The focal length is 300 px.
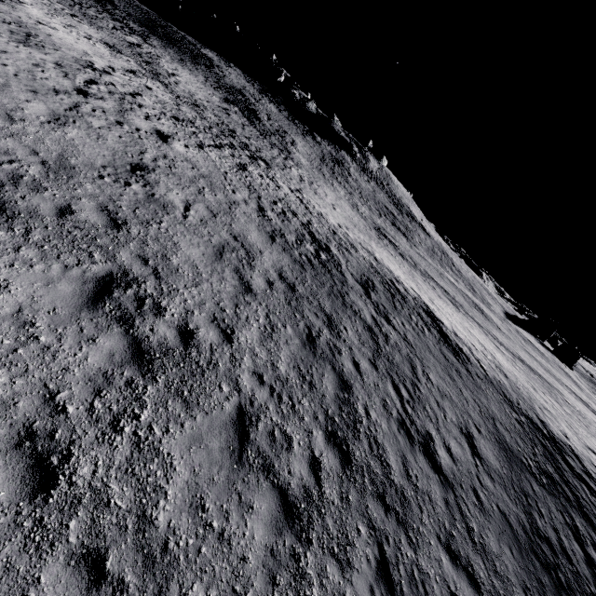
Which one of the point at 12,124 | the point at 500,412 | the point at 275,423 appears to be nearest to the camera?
the point at 275,423

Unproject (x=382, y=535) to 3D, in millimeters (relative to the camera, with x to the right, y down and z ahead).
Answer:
(1822, 5143, 6441)

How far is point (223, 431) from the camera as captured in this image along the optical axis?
5.83 m

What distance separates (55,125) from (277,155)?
92.9 feet

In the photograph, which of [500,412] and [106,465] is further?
[500,412]

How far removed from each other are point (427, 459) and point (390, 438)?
150 centimetres

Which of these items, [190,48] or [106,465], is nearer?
[106,465]

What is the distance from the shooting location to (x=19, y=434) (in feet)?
13.2

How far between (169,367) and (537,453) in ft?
54.9

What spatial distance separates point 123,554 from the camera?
3.91m

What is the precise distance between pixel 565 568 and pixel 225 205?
17041mm

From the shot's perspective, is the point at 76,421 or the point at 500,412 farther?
the point at 500,412

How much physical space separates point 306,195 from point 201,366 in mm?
23574

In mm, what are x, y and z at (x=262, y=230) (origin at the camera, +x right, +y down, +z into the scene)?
(-1574, -2965, 13086)

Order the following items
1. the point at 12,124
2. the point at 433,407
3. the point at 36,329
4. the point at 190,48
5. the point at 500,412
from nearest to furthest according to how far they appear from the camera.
the point at 36,329, the point at 12,124, the point at 433,407, the point at 500,412, the point at 190,48

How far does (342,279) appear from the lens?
14.8m

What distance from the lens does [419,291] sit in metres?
24.8

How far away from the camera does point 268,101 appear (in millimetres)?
59375

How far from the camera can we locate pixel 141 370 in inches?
222

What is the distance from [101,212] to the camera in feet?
25.4

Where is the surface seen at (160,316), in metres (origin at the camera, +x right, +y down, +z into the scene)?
(-3.09, 0.41, 6.71)

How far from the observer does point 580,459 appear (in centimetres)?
1634

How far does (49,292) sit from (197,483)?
436 centimetres
